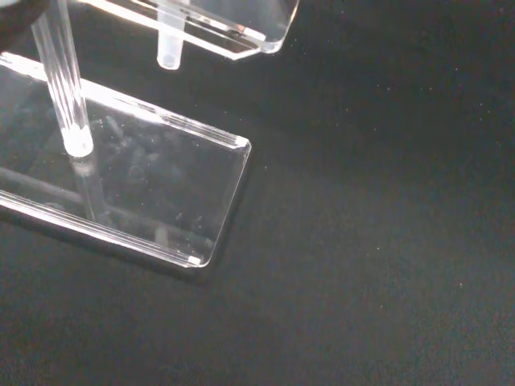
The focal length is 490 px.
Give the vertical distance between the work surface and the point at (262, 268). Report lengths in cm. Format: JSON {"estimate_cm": 0.0}
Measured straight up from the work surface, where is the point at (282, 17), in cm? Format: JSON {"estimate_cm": 17.9}
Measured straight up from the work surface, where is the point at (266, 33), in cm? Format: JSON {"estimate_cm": 17.9}
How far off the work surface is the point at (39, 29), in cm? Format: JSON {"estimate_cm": 10.7}
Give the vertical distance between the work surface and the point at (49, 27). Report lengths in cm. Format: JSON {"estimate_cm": 10.9}
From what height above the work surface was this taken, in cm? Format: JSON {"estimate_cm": 28.0}
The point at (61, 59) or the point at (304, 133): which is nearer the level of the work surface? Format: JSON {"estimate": "point at (304, 133)"}
